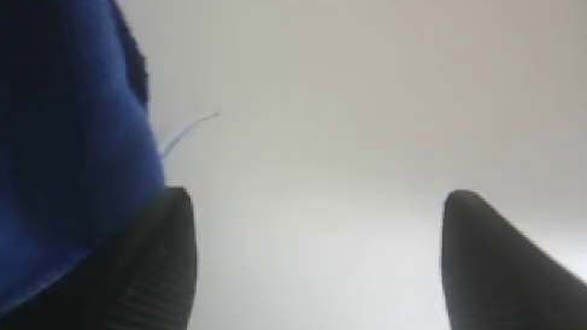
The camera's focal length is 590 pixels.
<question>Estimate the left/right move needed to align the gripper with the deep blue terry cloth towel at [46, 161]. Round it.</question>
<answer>7cm left</answer>
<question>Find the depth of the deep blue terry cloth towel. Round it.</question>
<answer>15cm</answer>
